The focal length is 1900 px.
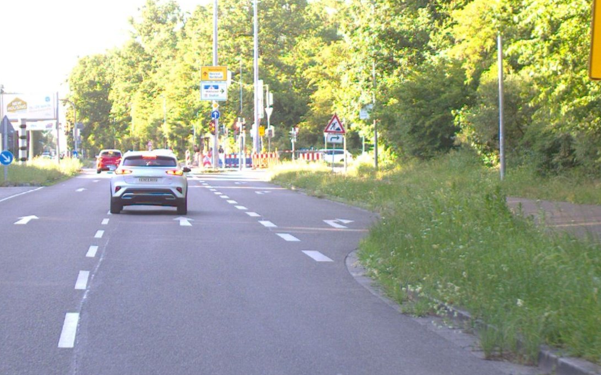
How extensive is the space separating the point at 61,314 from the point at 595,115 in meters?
31.2

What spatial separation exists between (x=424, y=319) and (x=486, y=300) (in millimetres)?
1298

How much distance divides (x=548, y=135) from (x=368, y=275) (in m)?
33.1

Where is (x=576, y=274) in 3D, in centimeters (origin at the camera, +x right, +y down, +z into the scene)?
(205, 64, 1418)

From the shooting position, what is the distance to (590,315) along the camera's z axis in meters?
13.7

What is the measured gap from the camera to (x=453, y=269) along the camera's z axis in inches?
757

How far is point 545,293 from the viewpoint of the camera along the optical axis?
14993mm

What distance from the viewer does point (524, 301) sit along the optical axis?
15.4 m

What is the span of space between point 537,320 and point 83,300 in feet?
19.8

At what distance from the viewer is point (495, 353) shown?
48.1 ft

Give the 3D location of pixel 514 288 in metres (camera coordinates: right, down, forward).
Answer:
(1.79, 0.84, 16.07)

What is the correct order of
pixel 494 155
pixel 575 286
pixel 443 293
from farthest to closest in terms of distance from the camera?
pixel 494 155 → pixel 443 293 → pixel 575 286

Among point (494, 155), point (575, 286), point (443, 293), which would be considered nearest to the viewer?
point (575, 286)

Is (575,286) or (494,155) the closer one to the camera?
(575,286)

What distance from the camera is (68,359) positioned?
1356 cm

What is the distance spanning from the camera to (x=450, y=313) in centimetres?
1805

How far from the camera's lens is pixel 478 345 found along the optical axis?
15.2 m

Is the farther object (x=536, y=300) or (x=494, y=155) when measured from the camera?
(x=494, y=155)

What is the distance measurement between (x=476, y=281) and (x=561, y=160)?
37370 mm

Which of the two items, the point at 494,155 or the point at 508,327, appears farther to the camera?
the point at 494,155

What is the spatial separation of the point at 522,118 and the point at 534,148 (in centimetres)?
590

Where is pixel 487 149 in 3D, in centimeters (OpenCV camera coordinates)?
(683, -140, 6998)

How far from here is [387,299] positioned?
19.7 metres
